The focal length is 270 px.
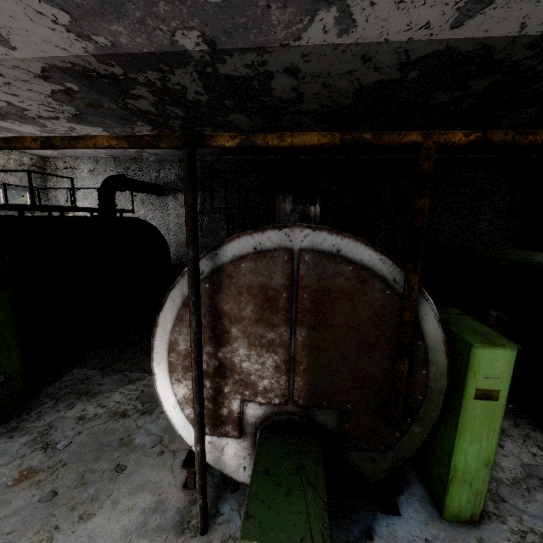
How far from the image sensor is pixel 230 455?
12.0ft

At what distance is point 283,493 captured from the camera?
2.50m

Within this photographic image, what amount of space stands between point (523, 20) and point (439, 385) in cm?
573

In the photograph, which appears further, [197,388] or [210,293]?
[210,293]

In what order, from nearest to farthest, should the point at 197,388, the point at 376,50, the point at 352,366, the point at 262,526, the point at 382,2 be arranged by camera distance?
the point at 262,526 < the point at 197,388 < the point at 352,366 < the point at 382,2 < the point at 376,50

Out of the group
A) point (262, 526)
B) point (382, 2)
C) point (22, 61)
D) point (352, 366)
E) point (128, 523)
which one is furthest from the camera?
point (22, 61)

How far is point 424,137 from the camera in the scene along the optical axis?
2.31 m

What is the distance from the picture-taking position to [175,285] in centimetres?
328

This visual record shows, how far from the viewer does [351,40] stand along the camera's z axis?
4793 mm

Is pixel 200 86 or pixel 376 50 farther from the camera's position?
pixel 200 86

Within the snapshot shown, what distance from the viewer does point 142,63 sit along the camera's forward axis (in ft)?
18.5

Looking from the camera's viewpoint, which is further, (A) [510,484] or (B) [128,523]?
(A) [510,484]

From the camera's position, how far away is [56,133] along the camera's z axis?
35.1 feet

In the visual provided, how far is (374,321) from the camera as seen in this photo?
10.0ft

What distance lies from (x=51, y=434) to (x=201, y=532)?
11.1ft

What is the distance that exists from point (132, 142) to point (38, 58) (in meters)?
5.48

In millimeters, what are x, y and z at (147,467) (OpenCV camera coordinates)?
(-1910, 3018, 4172)

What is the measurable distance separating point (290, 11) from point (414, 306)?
4710mm

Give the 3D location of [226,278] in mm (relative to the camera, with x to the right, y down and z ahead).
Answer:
(-527, 84, 3150)

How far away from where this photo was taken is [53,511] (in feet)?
11.6

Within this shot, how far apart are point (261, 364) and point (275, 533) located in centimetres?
150

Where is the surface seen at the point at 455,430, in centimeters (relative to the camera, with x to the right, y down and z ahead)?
(224, 194, 332)

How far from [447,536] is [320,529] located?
2392 mm
